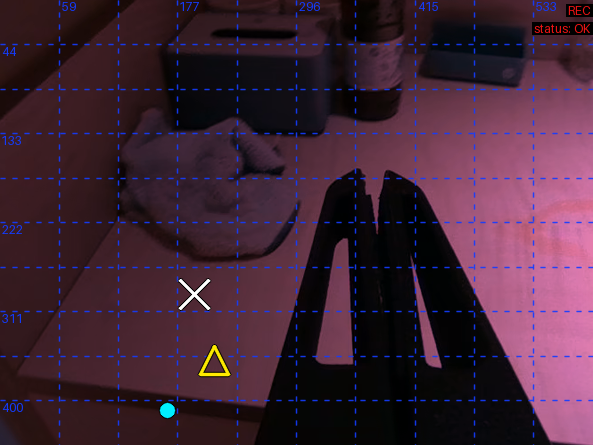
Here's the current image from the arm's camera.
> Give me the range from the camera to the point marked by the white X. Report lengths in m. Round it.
0.44 meters
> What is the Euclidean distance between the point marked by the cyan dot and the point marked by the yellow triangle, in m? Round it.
0.04 meters
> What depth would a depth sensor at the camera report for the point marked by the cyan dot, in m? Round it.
0.39 meters
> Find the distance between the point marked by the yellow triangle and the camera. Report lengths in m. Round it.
0.40 meters
